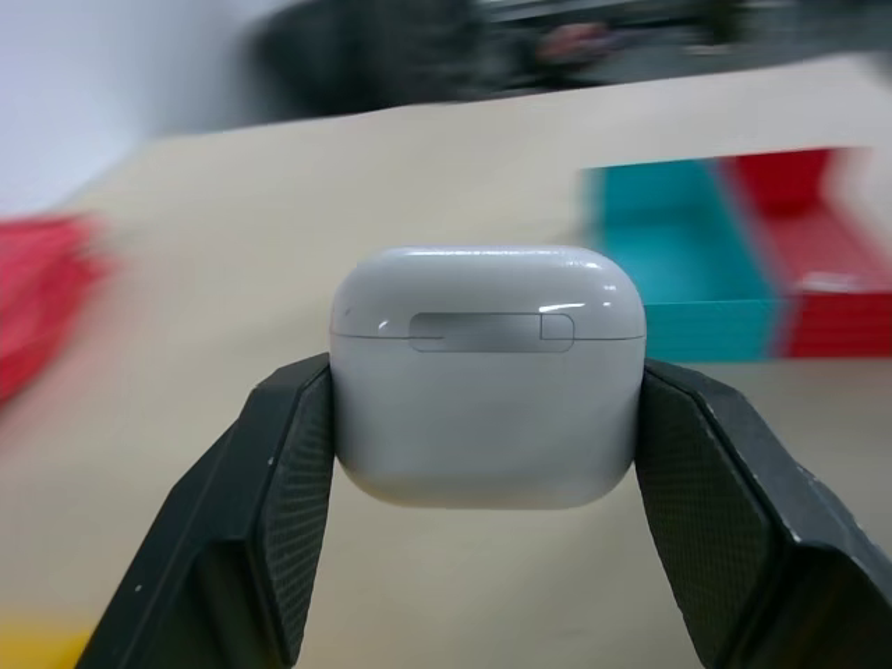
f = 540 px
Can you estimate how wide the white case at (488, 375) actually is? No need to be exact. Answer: 0.05 m
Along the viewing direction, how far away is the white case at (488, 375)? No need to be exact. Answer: 0.09 m
